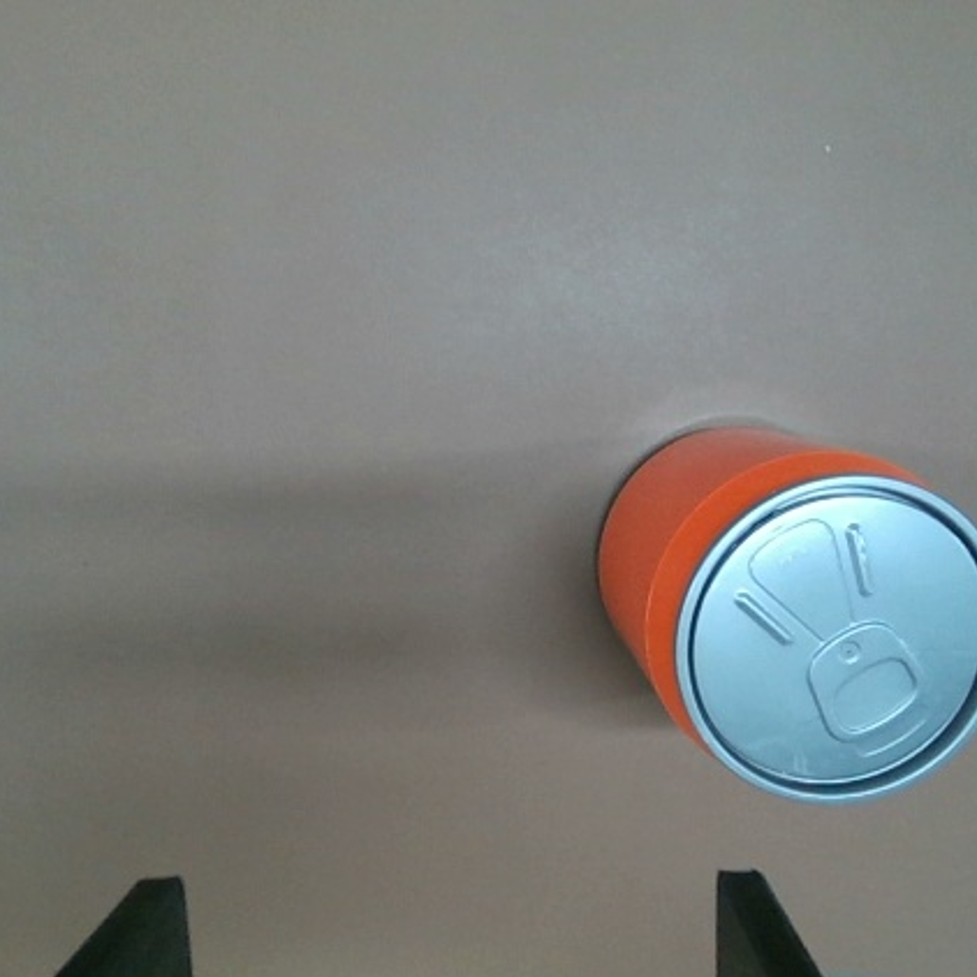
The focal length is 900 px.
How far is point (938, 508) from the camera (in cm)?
41.3
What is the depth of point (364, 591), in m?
0.617
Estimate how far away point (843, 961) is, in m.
0.698
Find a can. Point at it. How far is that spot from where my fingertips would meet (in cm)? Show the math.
Where the fingertips would meet: at (453, 885), depth ≈ 16.4 cm
Can: at (809, 607), depth ≈ 42.1 cm
Forward = object depth - fingertip depth = 42.1 - 16.4 = 25.7 cm
Right of the fingertips ≈ 15.0 cm
Down from the fingertips ≈ -3.7 cm
Total distance = sqrt(forward^2 + right^2 + down^2) = sqrt(25.7^2 + 15.0^2 + (-3.7)^2) = 30.0 cm
